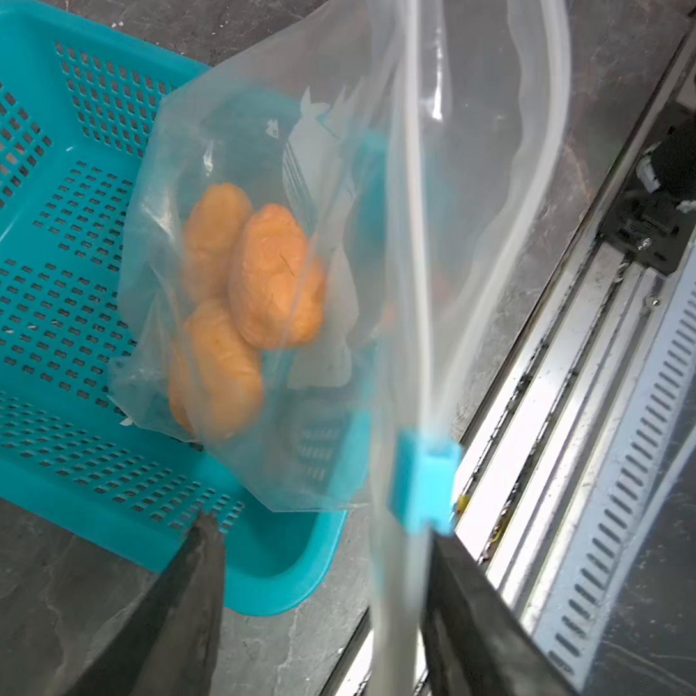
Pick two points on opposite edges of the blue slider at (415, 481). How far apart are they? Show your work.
True size ≈ 1.1 cm
Edges: (392, 479), (454, 487)
Apparent size = √((454 - 392)² + (487 - 479)²) = 63 px
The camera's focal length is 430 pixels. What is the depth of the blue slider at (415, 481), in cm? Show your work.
Depth = focal length · true size / apparent size = 430 · 1.1 / 63 = 7.5 cm
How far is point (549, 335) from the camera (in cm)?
36.2
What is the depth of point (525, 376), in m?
0.35
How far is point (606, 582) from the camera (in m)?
0.29
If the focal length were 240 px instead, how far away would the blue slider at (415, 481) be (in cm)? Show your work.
Depth = focal length · true size / apparent size = 240 · 1.1 / 63 = 4.2 cm
